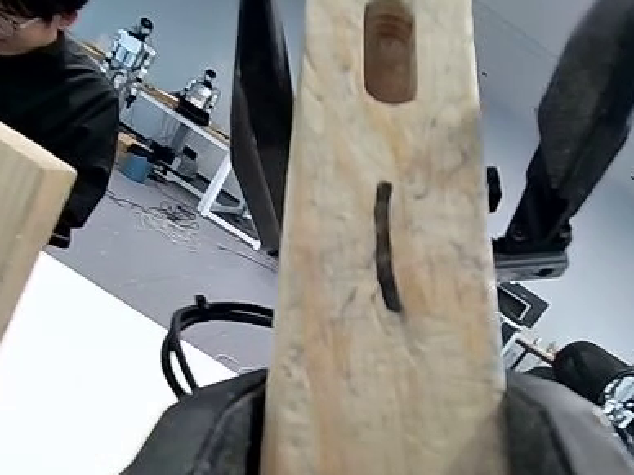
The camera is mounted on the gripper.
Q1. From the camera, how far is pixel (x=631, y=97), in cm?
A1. Depth: 10 centimetres.

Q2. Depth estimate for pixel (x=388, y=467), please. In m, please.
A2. It's 0.07 metres away.

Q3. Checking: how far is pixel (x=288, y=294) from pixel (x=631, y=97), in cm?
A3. I'd say 8 centimetres.

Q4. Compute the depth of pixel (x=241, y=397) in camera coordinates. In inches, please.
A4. Depth: 3 inches.

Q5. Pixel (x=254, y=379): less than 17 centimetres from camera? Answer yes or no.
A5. yes

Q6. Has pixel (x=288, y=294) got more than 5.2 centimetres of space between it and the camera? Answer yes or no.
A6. yes

